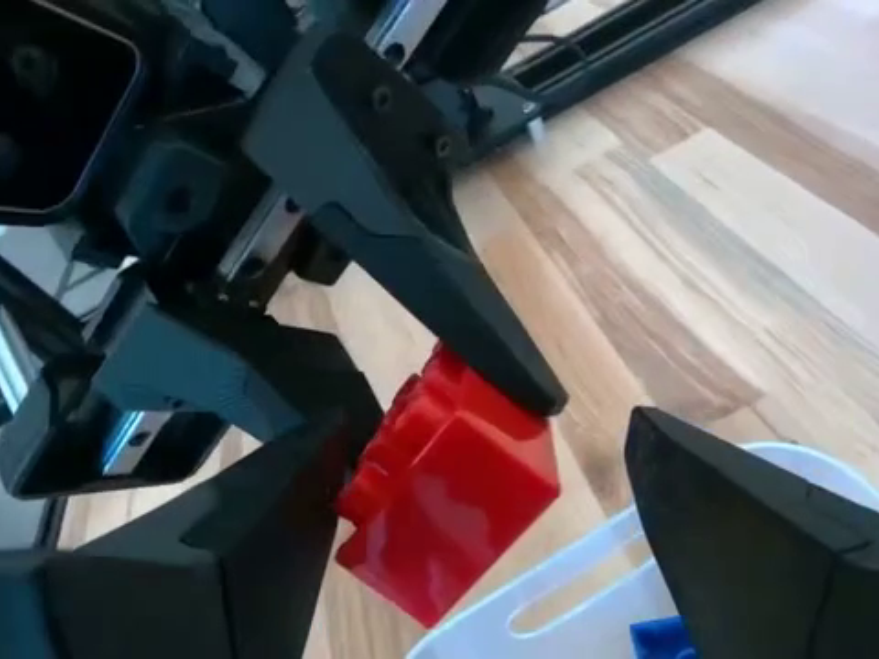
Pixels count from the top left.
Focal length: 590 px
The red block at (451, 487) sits 27 mm from the gripper's fingertips.
